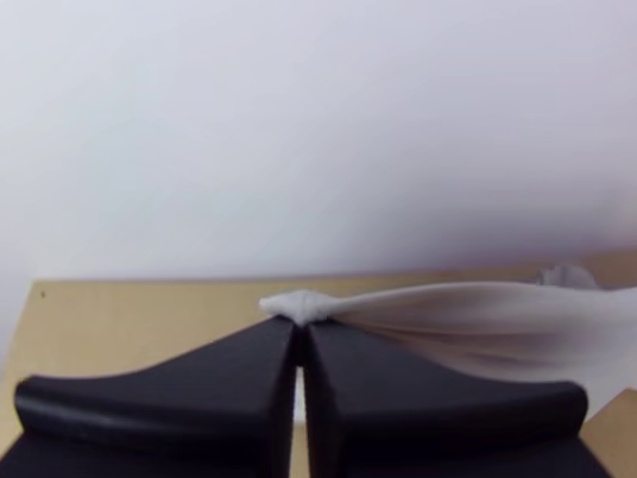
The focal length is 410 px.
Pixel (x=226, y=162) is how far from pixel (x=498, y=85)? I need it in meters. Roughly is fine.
0.33 m
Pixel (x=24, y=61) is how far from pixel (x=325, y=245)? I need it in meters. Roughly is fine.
0.42 m
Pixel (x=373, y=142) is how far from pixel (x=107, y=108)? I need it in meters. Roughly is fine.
0.29 m
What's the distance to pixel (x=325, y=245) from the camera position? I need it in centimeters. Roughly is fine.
54 cm
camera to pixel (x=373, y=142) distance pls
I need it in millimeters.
449 mm
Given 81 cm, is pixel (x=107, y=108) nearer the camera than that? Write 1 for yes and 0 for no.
1
